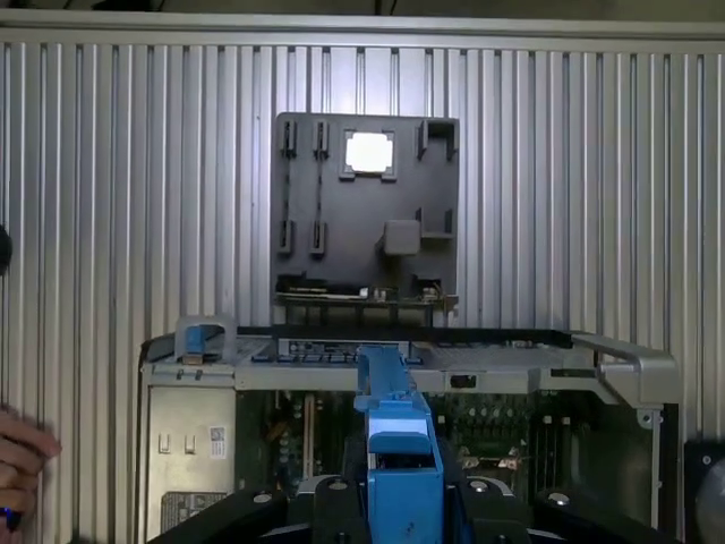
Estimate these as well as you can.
Input: How far back from the lens is the blue bracket at <399, 455> (centimetres)? Roughly is fine. Return JSON.
Output: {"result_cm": 11}
Input: What is the Euclidean distance between the point at <392, 22> and the blue bracket at <399, 455> (centimetres)? Roughly is fine. Return JSON.
Output: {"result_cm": 52}
Input: Length of the straight line joining the point at <262, 289> and the point at <494, 49> (centimetres)? Roughly is fine. Return JSON.
Output: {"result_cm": 38}
Input: the point at <286, 291> vs the point at <262, 289>, which is further away
Return JSON.
Output: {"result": "point at <262, 289>"}
Input: Which is closer: the point at <467, 357>, the point at <392, 22>? Return JSON.
Output: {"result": "point at <467, 357>"}
Input: From the camera, how far is the point at <523, 135> (centimetres)? Roughly is fine. Return JSON.
Output: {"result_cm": 51}
Input: Depth of the point at <64, 95> from the viewer (centimetres)? Roughly is fine. Return JSON.
Output: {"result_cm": 50}
Input: Checking: how far is the point at <467, 357> from the point at <64, 95> (centimetres)? Roughly is fine. Return JSON.
Output: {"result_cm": 53}
